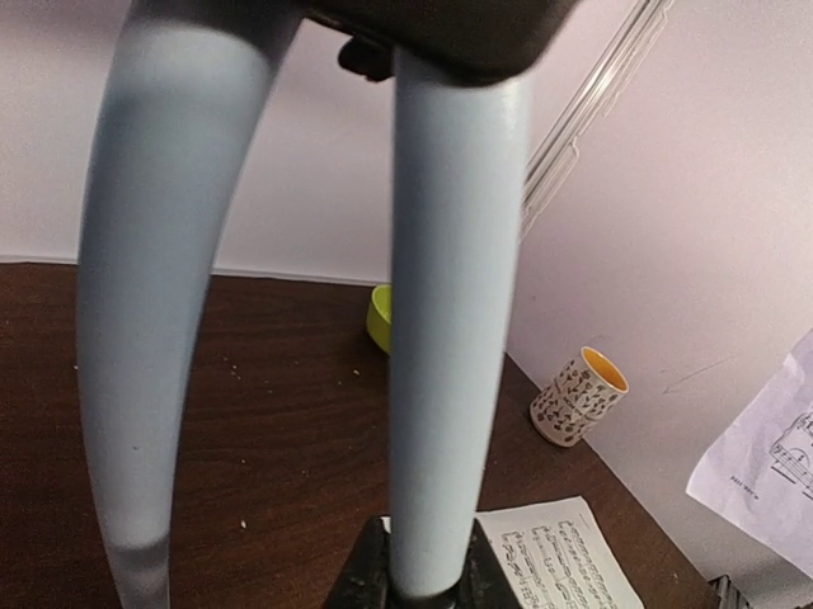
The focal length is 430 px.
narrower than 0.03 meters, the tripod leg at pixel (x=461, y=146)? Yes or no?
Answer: Yes.
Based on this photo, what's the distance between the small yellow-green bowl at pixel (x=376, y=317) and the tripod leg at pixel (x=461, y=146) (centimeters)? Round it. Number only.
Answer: 45
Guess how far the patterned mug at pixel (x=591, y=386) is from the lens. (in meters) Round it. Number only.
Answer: 0.51
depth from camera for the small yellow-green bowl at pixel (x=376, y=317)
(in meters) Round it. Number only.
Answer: 0.49
